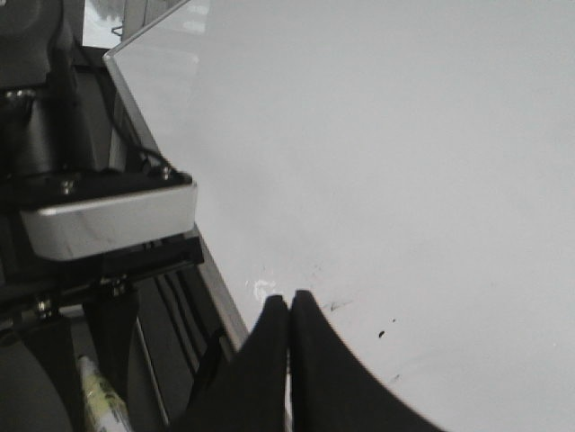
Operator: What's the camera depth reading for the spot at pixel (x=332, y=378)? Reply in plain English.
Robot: The camera depth at the spot at pixel (x=332, y=378) is 7.4 cm.
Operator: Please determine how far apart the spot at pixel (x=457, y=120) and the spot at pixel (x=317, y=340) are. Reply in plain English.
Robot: The direct distance between the spot at pixel (x=457, y=120) and the spot at pixel (x=317, y=340) works out to 43.4 cm.
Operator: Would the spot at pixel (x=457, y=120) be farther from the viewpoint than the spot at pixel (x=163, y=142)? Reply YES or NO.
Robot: NO.
